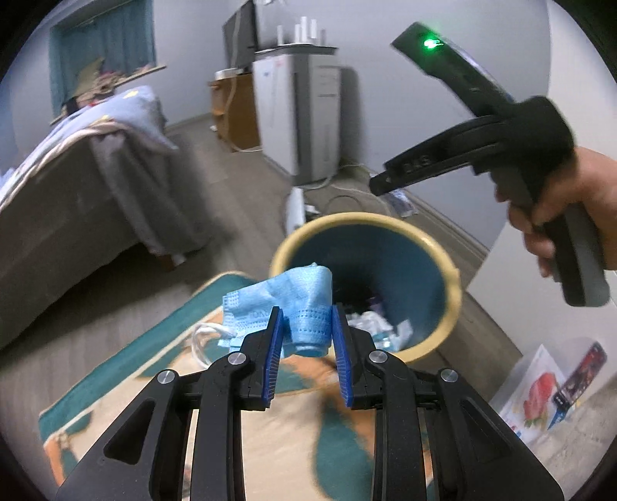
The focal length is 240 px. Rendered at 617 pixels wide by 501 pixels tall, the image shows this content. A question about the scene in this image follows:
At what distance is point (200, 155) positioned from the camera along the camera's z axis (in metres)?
1.380

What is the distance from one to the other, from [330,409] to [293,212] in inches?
24.65

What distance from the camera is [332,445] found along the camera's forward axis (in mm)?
174

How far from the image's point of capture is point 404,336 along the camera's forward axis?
1.235ft

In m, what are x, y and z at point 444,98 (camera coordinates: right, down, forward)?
(0.397, -0.459, 0.498)

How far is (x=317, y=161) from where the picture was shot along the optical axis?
95.5 cm

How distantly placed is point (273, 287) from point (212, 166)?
1307 mm

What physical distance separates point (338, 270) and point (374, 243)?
85 mm

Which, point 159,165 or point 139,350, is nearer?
point 139,350

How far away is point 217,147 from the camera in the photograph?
1.460 m

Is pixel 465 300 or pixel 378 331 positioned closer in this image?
pixel 378 331

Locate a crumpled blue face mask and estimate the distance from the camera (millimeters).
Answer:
[297, 308], 124 millimeters

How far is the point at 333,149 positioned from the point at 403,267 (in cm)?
74.1

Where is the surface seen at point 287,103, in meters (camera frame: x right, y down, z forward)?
(-0.078, -0.553, 0.740)

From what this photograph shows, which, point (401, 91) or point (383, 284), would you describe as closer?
point (383, 284)

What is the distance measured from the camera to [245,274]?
64.9 cm

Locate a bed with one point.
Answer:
(77, 185)

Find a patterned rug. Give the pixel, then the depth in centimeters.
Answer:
(270, 436), 18.5 centimeters

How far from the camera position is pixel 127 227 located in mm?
492

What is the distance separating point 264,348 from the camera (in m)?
0.085
